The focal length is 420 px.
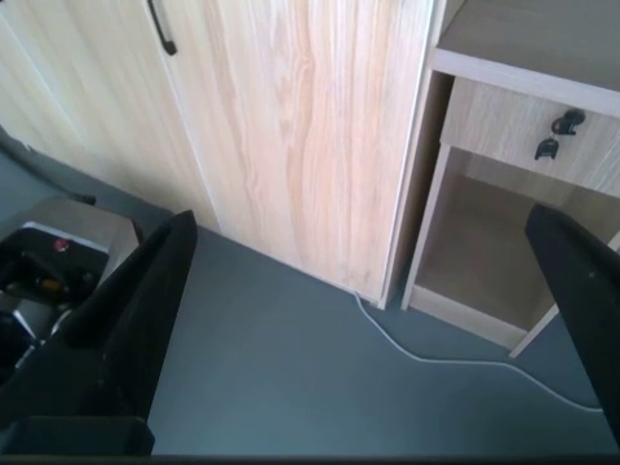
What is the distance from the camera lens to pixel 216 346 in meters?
1.05

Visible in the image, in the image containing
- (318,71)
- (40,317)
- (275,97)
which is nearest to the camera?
(318,71)

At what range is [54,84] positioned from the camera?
3.178 feet

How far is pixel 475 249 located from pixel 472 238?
31 mm

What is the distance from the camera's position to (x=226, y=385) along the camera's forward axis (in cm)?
99.7

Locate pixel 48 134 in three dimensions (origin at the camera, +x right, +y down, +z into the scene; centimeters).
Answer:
(-69.5, -25.9, 116.9)

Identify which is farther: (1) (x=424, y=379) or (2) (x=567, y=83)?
(1) (x=424, y=379)

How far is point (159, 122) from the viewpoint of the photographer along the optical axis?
0.88 m

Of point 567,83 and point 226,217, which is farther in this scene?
point 226,217

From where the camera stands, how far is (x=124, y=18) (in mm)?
715

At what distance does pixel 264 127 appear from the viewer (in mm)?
746

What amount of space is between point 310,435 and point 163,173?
2.234 ft

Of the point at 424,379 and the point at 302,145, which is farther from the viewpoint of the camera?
the point at 424,379

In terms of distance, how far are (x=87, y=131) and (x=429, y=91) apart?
2.757 feet

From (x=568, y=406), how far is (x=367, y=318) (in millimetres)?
498

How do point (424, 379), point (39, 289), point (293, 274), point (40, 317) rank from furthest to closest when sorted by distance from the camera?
point (293, 274) > point (424, 379) > point (39, 289) > point (40, 317)

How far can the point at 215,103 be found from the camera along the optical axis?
75.8 centimetres

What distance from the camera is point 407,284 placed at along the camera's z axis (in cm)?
98.7

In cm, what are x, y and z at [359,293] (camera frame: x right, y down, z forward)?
(12.0, 14.8, 102.7)

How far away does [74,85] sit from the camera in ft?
3.06

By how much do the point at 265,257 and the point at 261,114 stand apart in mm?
557

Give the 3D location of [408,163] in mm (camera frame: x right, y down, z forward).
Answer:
(156, -108, 676)

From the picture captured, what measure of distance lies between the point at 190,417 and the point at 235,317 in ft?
0.84
